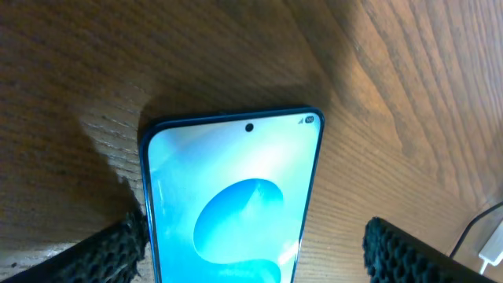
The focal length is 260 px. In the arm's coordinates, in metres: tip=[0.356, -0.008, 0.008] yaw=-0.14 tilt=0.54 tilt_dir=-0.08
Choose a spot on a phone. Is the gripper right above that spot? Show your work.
Phone: pixel (229, 162)
Where the gripper would land: (233, 210)
Error right in the picture ≈ -0.001 m
Error up in the picture ≈ 0.023 m
Picture right, in the arm's axes = (cos(yaw), sin(yaw)) = (cos(-0.14), sin(-0.14)) = (0.990, -0.140)
Picture up, in the arm's axes = (-sin(yaw), cos(yaw)) = (0.140, 0.990)
Move = error right · picture right + error up · picture up = -0.001 · (0.990, -0.140) + 0.023 · (0.140, 0.990) = (0.002, 0.023) m
Target = tip + move = (0.356, -0.008) + (0.002, 0.023) = (0.358, 0.015) m
Distance to move = √(0.002² + 0.023²) = 0.023 m
Lined up (within 0.02 m)? 0.023 ≥ 0.02, so no
